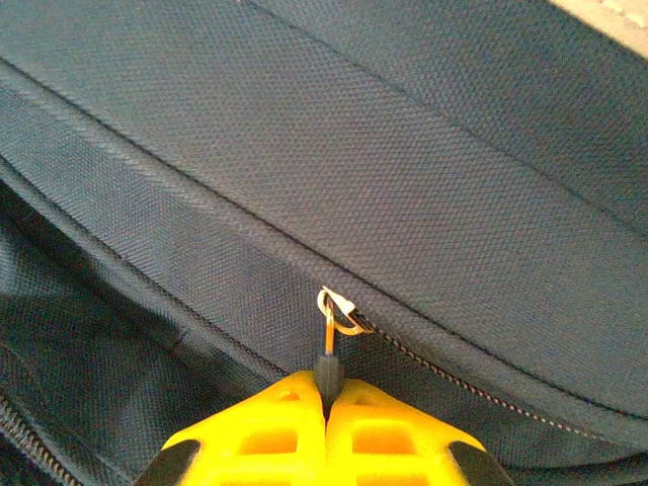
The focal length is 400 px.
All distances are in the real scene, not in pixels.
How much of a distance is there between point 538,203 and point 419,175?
0.079 feet

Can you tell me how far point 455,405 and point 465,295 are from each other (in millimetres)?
41

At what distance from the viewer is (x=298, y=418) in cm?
7.1

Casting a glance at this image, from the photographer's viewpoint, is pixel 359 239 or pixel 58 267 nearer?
pixel 359 239

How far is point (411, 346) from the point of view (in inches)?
3.17

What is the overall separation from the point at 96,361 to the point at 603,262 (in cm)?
12.5

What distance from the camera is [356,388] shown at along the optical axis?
0.275ft

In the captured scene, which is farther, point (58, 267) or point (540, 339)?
point (58, 267)

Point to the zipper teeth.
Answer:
(446,375)

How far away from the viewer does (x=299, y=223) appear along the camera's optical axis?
0.081 m

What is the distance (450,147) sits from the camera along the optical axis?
3.12 inches

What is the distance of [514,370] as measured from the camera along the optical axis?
7.8 centimetres

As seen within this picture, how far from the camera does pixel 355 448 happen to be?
0.068 m

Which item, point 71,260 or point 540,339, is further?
point 71,260

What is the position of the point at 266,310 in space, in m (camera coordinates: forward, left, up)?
(0.104, 0.015, -0.017)

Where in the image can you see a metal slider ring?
(339,312)

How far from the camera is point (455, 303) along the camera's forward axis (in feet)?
0.258

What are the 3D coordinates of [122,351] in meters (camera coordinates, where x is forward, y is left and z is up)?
(0.111, 0.056, -0.029)

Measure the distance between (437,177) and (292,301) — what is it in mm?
47
